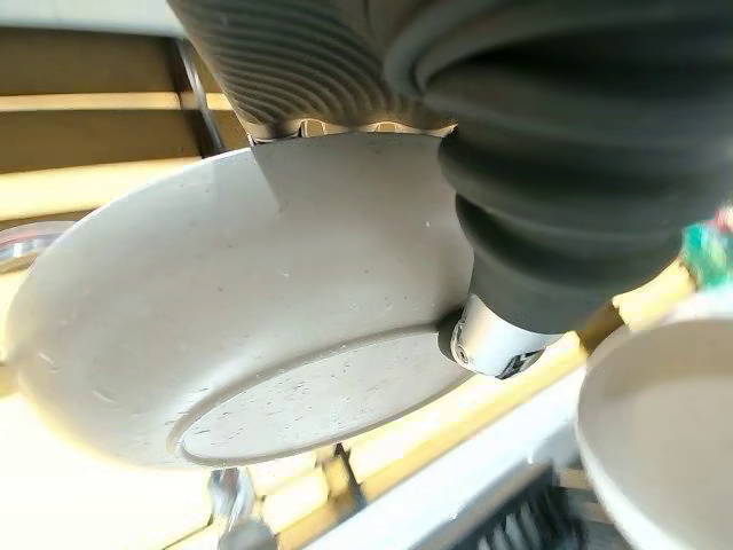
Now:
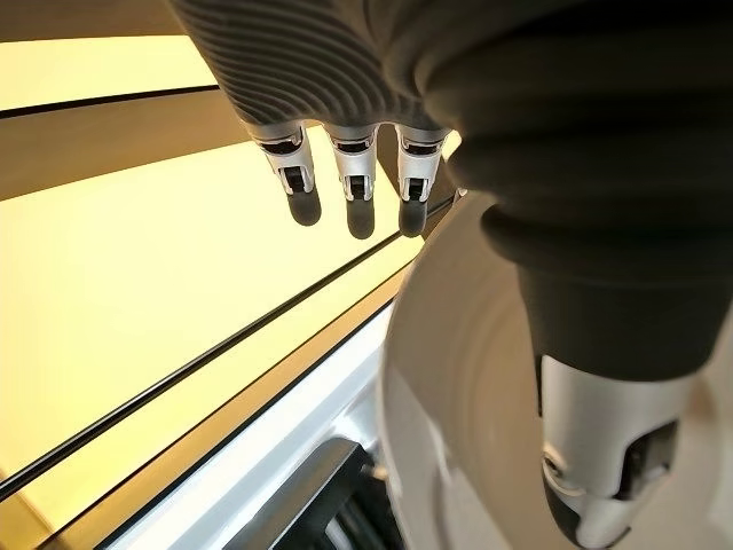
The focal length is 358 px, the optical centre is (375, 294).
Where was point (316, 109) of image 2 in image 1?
on the gripper
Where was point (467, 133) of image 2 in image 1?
on the gripper
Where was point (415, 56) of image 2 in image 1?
on the gripper
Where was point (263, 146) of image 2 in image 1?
on the gripper
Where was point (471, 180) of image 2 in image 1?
on the gripper
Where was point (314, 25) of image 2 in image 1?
on the gripper
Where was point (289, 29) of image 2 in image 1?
on the gripper
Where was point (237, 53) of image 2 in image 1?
on the gripper
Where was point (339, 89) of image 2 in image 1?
on the gripper
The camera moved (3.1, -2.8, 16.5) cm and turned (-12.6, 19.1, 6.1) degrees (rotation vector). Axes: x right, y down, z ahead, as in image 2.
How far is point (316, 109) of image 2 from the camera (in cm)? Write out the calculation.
Same point in image 1: it moves with the camera, so can't triangulate
Estimated depth ≈ 9.0 cm
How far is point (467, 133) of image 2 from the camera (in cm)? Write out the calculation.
Same point in image 1: it moves with the camera, so can't triangulate
Estimated depth ≈ 6.1 cm
